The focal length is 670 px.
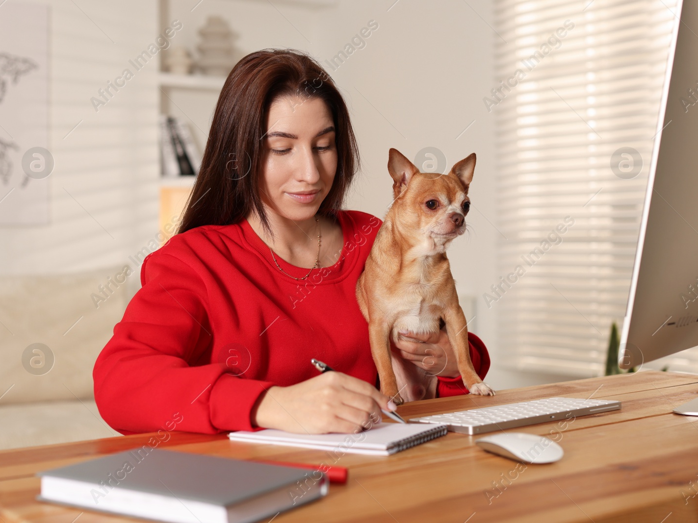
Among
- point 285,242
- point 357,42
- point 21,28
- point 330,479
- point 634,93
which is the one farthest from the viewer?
point 357,42

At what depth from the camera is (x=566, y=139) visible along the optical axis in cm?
316

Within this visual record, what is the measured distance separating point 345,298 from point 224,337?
337mm

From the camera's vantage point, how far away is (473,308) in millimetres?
3554

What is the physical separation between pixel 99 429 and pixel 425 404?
1999mm

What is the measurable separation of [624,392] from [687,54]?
0.75m

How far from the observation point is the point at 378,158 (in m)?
4.13

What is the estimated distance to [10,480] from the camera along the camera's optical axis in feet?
2.51

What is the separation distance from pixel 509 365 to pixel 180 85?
2.43 m

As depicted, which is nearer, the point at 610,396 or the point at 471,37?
the point at 610,396

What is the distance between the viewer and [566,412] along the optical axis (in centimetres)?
112

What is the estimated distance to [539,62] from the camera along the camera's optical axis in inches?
127

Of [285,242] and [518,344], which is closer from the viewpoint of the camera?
[285,242]

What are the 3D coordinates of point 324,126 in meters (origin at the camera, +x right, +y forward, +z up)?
(-0.05, 1.49, 0.30)

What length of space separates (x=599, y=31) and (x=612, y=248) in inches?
38.2

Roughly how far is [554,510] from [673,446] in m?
0.36

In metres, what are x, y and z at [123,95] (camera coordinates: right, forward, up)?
(-1.26, 3.71, 0.93)

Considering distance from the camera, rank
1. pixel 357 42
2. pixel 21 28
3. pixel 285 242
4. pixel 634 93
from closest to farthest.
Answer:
1. pixel 285 242
2. pixel 634 93
3. pixel 21 28
4. pixel 357 42

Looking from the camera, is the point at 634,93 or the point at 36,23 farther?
the point at 36,23

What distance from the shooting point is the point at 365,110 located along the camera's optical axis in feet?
13.8

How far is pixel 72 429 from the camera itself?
9.00 ft

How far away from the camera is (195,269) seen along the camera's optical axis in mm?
1391

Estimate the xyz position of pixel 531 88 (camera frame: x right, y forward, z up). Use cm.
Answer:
(89, 327, 84)
